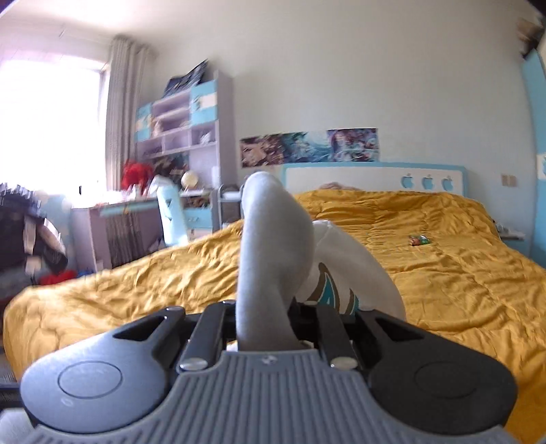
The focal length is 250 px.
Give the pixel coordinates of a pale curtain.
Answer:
(123, 113)

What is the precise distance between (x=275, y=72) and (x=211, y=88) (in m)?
0.598

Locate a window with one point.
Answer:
(47,113)

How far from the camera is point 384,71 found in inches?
64.35

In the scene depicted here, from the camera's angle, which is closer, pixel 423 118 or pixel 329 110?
pixel 423 118

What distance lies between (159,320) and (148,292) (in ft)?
1.989

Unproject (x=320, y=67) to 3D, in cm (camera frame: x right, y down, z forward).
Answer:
(43.5, -139.6, 183.7)

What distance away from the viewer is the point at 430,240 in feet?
3.493

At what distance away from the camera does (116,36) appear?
1.902m

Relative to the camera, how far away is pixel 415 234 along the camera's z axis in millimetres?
1154

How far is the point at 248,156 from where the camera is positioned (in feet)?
7.513

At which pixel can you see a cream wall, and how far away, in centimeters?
[341, 68], 177.3 centimeters

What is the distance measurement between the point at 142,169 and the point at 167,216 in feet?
4.312

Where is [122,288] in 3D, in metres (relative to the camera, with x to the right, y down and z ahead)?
(-0.401, 0.158, 0.600)

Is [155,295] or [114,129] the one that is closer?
[155,295]

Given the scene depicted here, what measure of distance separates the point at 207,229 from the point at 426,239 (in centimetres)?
163.1

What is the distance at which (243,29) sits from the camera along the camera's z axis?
6.556 feet

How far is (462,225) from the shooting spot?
1206mm

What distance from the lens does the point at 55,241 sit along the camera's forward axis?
143.1cm

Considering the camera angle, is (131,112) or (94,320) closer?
(94,320)
